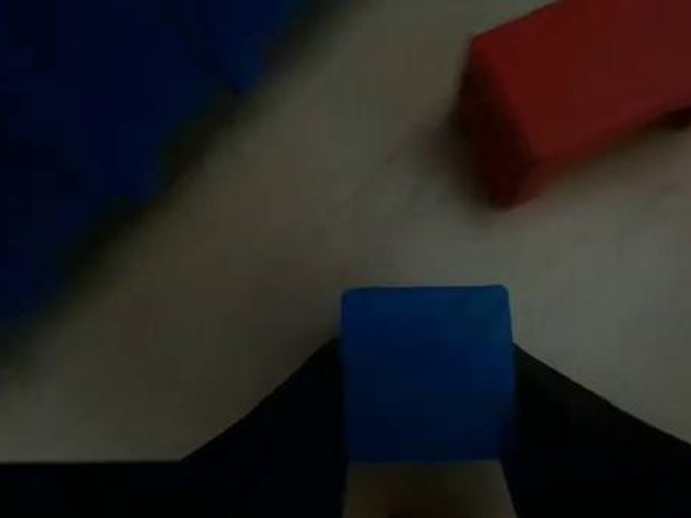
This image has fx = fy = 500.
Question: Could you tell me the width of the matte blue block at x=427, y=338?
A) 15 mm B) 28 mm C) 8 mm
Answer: B

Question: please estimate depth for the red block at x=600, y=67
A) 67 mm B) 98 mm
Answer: B

